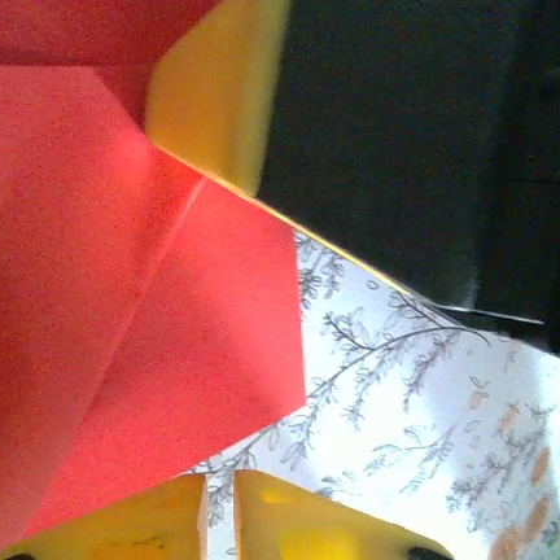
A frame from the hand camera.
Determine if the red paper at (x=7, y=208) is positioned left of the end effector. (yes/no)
yes
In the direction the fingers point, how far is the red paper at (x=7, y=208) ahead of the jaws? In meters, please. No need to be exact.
0.02
